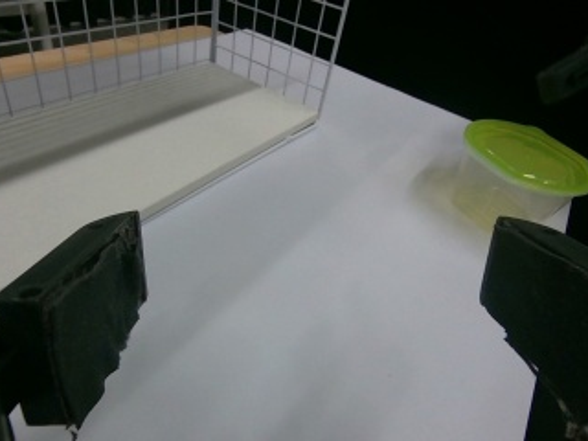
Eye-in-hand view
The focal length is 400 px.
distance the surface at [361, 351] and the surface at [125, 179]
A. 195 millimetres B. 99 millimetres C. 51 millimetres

A.

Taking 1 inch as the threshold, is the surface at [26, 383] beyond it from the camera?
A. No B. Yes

B.

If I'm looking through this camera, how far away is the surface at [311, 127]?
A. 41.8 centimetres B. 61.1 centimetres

A.

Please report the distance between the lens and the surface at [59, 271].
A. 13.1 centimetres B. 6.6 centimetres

B.

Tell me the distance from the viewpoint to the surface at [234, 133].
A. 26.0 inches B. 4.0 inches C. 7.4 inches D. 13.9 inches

D.

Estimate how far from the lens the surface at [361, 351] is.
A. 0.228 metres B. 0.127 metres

A.

